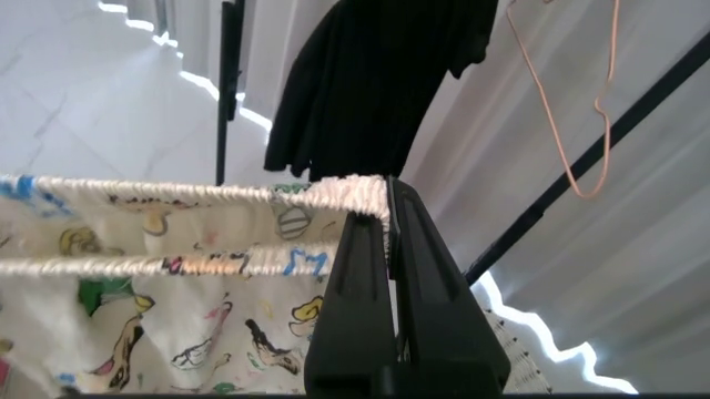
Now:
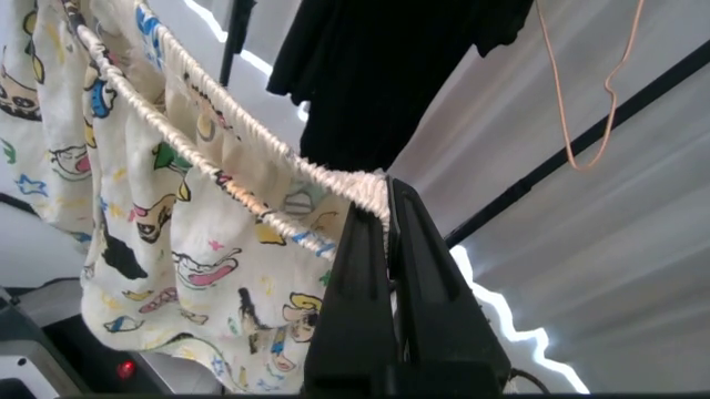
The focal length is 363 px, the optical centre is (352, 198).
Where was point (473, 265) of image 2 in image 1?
[500, 287]
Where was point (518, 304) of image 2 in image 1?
[556, 323]
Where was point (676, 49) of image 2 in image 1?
[660, 47]
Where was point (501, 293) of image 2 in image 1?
[535, 312]
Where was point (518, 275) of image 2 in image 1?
[549, 292]
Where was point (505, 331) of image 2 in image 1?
[547, 351]
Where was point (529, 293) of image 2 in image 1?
[564, 309]
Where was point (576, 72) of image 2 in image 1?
[565, 84]
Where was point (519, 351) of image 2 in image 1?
[566, 371]
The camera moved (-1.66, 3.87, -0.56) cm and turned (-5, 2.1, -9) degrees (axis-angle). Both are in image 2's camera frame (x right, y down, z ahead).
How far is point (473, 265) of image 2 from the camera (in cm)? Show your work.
Match in image 1: (500, 287)
Lens distortion: small
Corrected for the turn = (500, 287) rotated by (5, -2.1, 9) degrees = (469, 273)
Parallax in y = 273 - 265 = 8 px, too small to triangulate
Depth by eye: about 144.9 cm
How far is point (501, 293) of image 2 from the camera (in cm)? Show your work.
Match in image 1: (535, 312)
Lens distortion: small
Corrected for the turn = (535, 312) rotated by (5, -2.1, 9) degrees = (498, 301)
Parallax in y = 301 - 293 = 8 px, too small to triangulate
Depth by eye: about 142.2 cm
